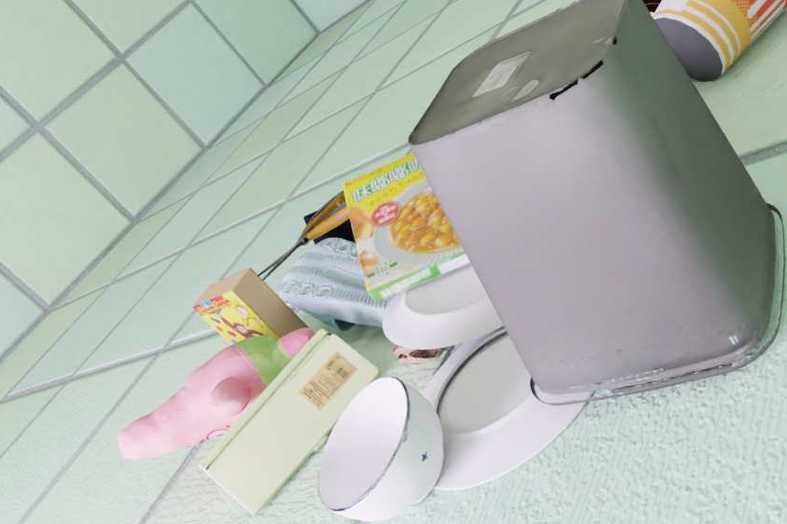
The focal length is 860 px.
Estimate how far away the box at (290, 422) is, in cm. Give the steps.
Edges: (355, 349), (224, 490)
Real size ≈ 19.8 cm
Size in the image = √((355 - 224)² + (490 - 349)²) = 192 px
Distance from the camera = focal length × real size / size in the image = 860 × 19.8 / 192 = 88.7 cm
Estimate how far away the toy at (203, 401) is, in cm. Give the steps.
Edges: (140, 460), (301, 328)
Real size ≈ 22.8 cm
Size in the image = √((301 - 140)² + (460 - 328)²) = 208 px
Distance from the camera = focal length × real size / size in the image = 860 × 22.8 / 208 = 94.3 cm
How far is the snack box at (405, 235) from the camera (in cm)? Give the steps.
Edges: (370, 170), (420, 284)
Real size ≈ 13.0 cm
Size in the image = √((420 - 370)² + (284 - 170)²) = 124 px
Distance from the camera = focal length × real size / size in the image = 860 × 13.0 / 124 = 90.2 cm
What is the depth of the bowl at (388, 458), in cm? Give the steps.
Edges: (381, 377), (381, 520)
Real size ≈ 11.4 cm
Size in the image = 520 - 377 = 143 px
Distance from the camera = focal length × real size / size in the image = 860 × 11.4 / 143 = 68.6 cm
